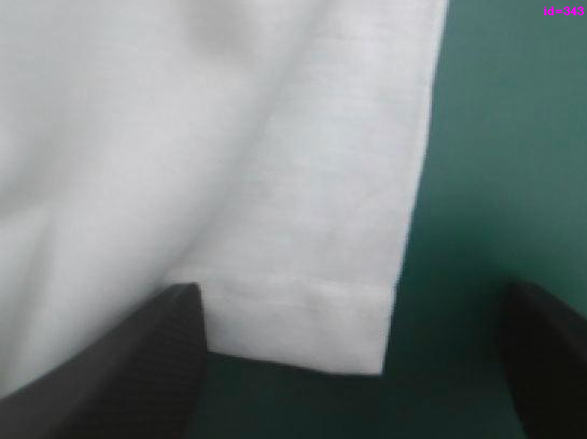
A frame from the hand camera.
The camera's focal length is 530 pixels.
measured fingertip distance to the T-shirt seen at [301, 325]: 13 mm
